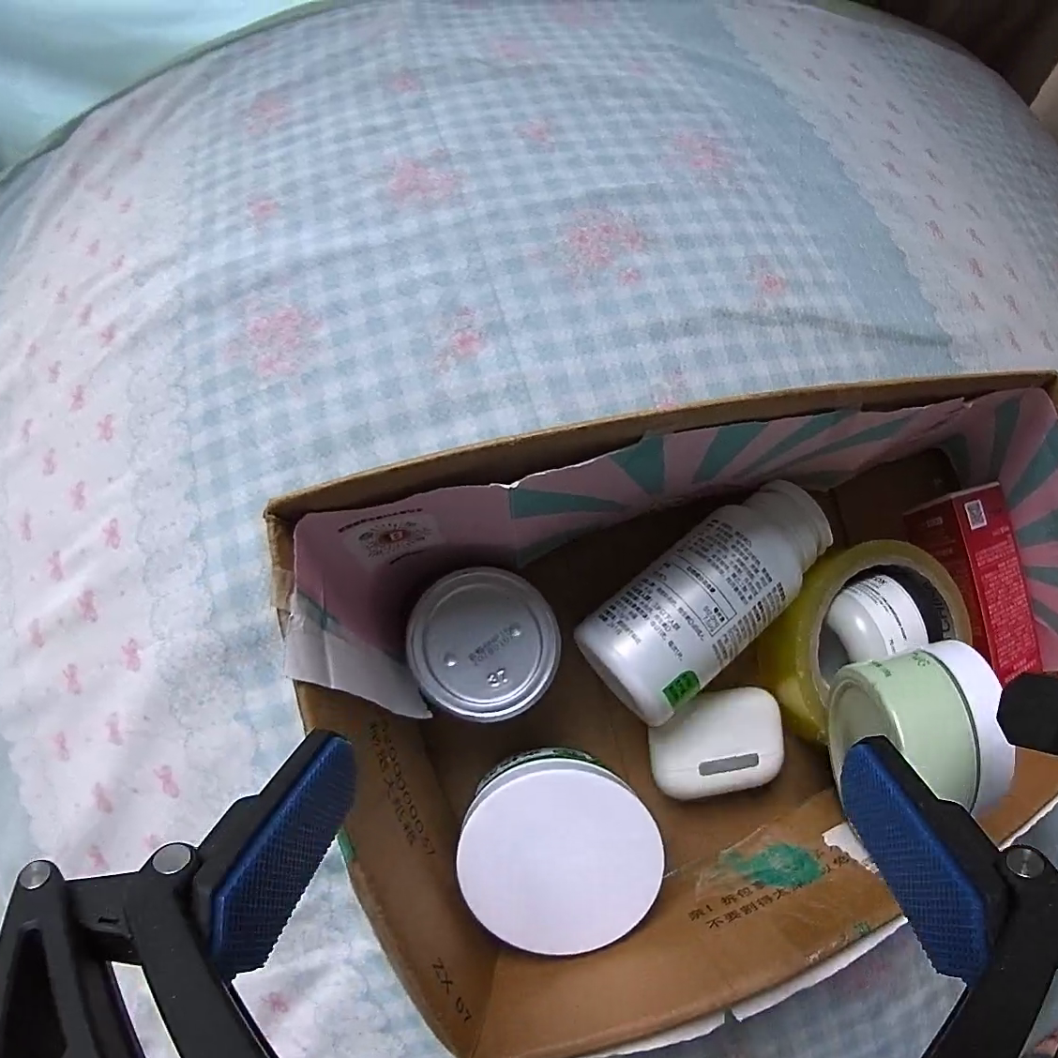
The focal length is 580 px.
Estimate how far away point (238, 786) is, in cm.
20.2
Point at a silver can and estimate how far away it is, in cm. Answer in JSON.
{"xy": [481, 646], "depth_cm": 19.0}
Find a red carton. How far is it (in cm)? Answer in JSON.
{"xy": [982, 562], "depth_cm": 23.2}
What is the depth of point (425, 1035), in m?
0.198
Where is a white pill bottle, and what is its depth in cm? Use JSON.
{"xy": [700, 600], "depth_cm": 19.9}
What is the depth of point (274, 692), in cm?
21.2
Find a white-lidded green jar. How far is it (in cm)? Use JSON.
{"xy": [560, 865], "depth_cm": 16.9}
